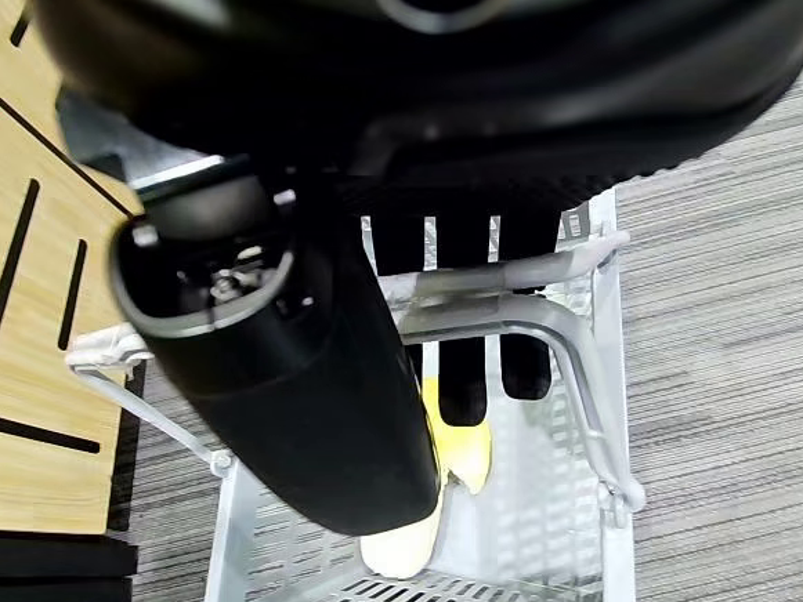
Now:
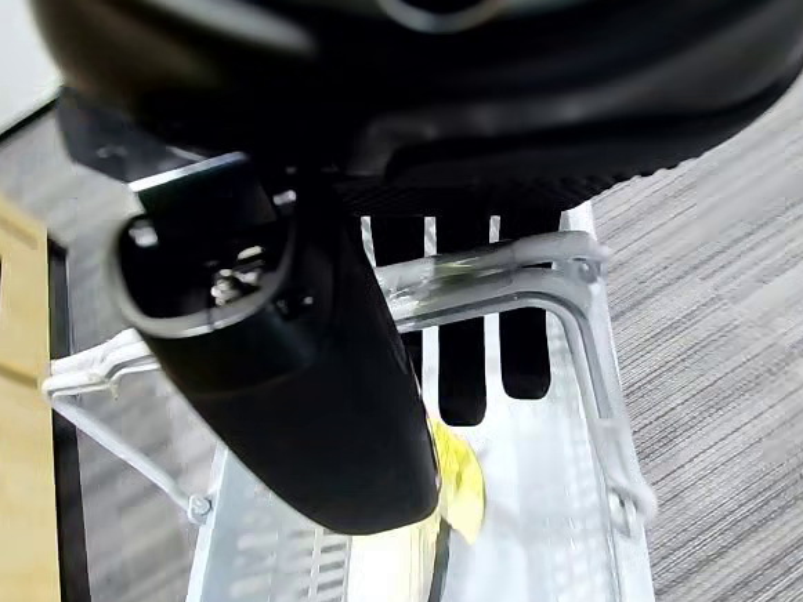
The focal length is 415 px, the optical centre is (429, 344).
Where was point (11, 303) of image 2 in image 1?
hidden
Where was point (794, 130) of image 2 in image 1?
out of view
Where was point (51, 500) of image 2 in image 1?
hidden
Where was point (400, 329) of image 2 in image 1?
moved
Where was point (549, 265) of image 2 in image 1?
moved
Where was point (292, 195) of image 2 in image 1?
on the gripper
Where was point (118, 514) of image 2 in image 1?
hidden
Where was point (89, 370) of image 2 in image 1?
moved
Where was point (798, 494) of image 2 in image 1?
out of view
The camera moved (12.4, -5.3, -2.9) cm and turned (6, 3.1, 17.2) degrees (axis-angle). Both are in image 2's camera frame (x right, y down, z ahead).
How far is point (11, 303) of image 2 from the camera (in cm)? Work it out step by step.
In image 1: hidden, so can't triangulate
Depth ≈ 92.1 cm
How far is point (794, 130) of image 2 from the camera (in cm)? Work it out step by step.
In image 1: out of view, so can't triangulate
Depth ≈ 76.1 cm
